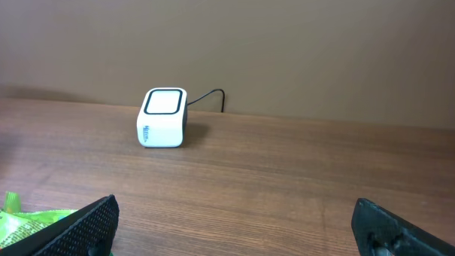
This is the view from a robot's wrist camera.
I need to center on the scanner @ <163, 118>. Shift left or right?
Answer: left
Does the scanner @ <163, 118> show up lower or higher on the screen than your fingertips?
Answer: higher
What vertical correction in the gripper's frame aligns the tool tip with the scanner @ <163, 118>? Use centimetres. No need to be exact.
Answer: down: 12 centimetres
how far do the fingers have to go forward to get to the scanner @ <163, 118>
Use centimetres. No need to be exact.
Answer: 36 centimetres
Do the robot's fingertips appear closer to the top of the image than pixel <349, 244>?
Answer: yes
